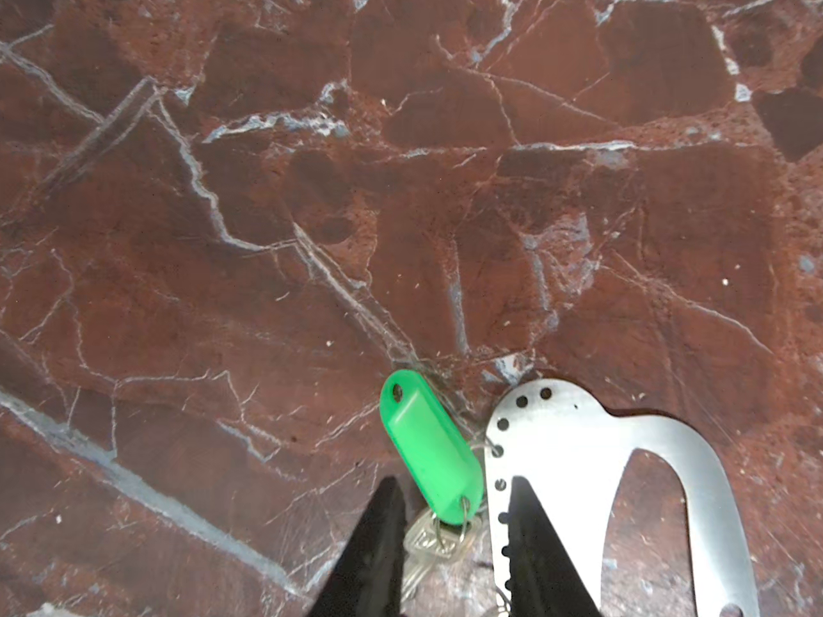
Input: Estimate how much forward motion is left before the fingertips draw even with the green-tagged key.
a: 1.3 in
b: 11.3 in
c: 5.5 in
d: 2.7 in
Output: a
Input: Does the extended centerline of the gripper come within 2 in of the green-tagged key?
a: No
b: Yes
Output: b
